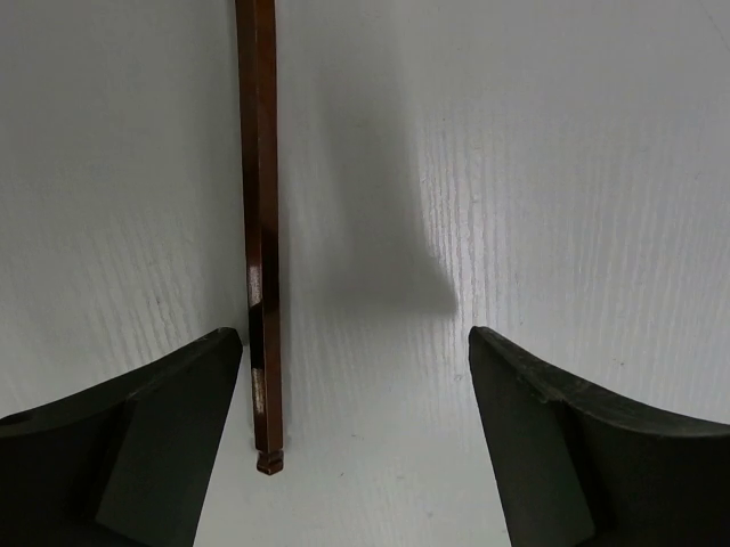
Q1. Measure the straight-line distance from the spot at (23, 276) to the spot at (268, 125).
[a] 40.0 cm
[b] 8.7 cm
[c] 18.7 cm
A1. b

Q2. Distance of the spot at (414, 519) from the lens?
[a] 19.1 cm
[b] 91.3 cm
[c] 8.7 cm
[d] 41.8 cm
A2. a

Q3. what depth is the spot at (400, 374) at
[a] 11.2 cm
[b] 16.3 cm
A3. b

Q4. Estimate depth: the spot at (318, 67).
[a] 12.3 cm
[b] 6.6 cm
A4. a

